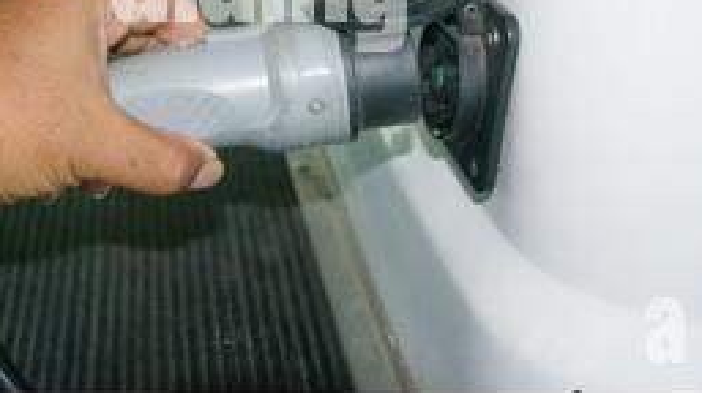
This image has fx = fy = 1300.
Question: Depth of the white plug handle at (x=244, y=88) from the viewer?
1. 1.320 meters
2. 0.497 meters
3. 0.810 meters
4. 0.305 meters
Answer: 2

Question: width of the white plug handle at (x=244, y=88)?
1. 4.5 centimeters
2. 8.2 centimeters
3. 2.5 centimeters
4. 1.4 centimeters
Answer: 1

